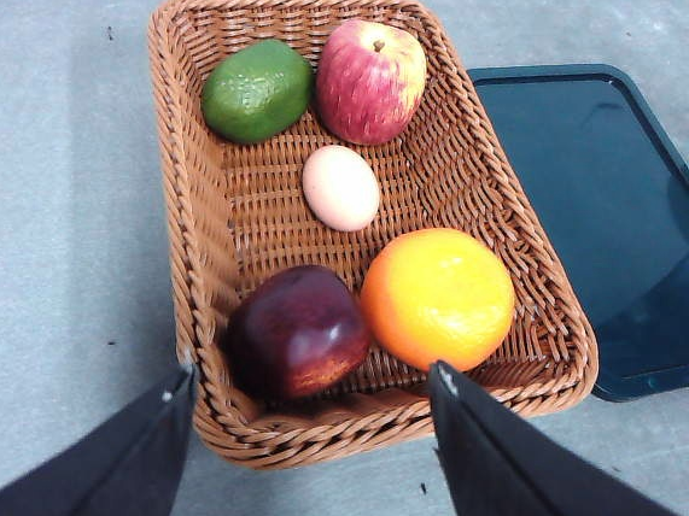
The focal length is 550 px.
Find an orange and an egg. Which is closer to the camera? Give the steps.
Orange: pixel (438, 293), depth ≈ 26.4 cm
Egg: pixel (342, 191), depth ≈ 31.8 cm
Depths: 26.4 < 31.8
Closer to the camera: orange
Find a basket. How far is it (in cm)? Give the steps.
Location: (243, 224)
Opposite edges: (170, 246), (512, 172)
Apparent size = √((512 - 170)² + (246 - 172)²) = 350 px
Actual size ≈ 19.8 cm
Depth = focal length · actual size / apparent size = 550 · 19.8 / 350 = 31.1 cm
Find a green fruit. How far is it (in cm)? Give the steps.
Location: (256, 97)
Opposite edges: (205, 118), (309, 66)
Apparent size = √((309 - 205)² + (118 - 66)²) = 116 px
Actual size ≈ 7.5 cm
Depth = focal length · actual size / apparent size = 550 · 7.5 / 116 = 35.6 cm
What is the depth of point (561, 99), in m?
0.45
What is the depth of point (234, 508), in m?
0.27
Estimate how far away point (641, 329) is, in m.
0.35
